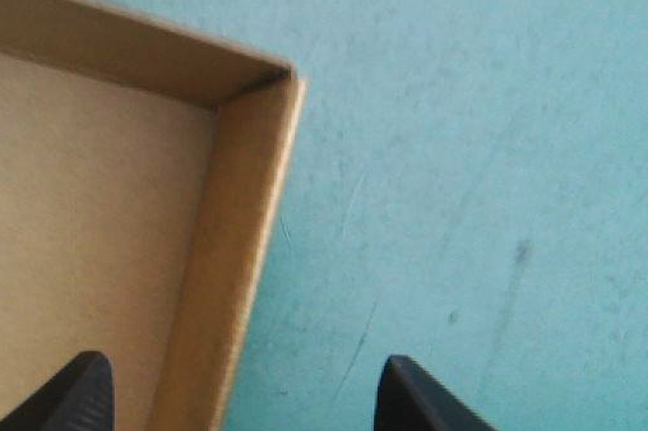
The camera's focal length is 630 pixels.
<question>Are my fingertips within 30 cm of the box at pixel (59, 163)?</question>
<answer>yes</answer>
